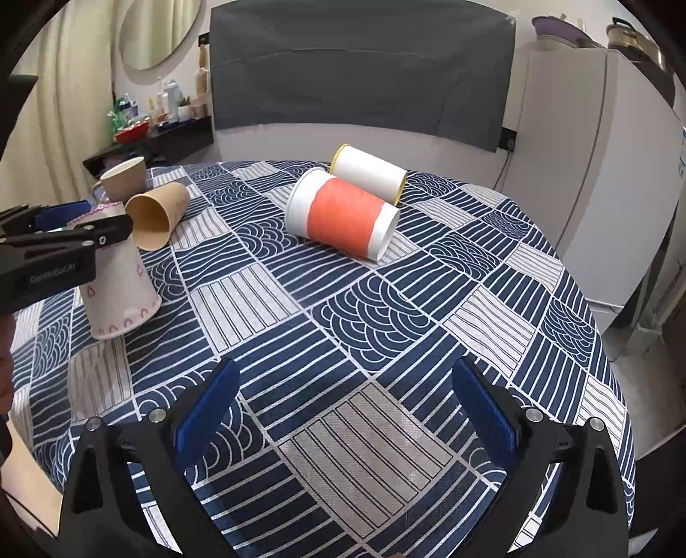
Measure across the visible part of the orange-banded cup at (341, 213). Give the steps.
Real size ≈ 5.9 cm
Edges: (329, 244), (353, 185)
Size in the image = √((353 - 329)² + (244 - 185)²) = 64 px
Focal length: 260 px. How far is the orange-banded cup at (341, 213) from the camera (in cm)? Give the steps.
Distance = focal length · real size / size in the image = 260 · 5.9 / 64 = 24.0 cm
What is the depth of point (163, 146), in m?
0.690
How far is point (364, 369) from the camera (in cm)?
16.7
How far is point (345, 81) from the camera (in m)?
0.725
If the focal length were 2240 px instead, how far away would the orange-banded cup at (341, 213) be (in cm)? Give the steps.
Distance = focal length · real size / size in the image = 2240 · 5.9 / 64 = 206.5 cm
